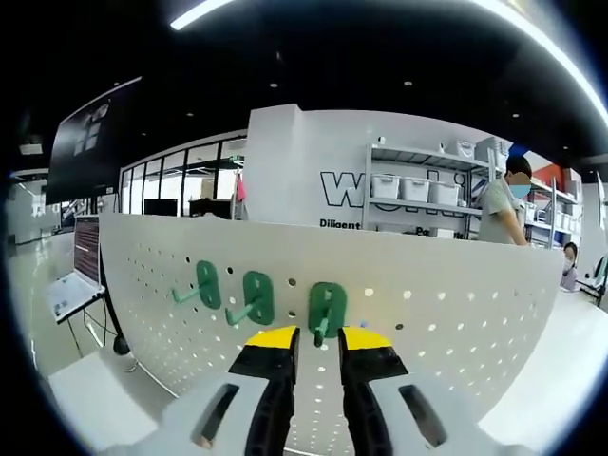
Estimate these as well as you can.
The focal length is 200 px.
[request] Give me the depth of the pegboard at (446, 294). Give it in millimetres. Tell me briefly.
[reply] The depth of the pegboard at (446, 294) is 110 millimetres.
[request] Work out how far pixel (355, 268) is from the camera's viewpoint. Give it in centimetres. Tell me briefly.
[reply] Seen from the camera, pixel (355, 268) lies at a depth of 12.1 centimetres.
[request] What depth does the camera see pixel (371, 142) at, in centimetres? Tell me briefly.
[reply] The camera is separated from pixel (371, 142) by 240.0 centimetres.
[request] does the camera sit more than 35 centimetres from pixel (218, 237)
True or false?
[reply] False
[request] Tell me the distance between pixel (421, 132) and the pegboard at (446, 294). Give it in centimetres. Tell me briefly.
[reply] The 3D distance between pixel (421, 132) and the pegboard at (446, 294) comes to 291.3 centimetres.
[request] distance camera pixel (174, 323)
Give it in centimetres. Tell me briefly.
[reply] The camera is separated from pixel (174, 323) by 17.6 centimetres.
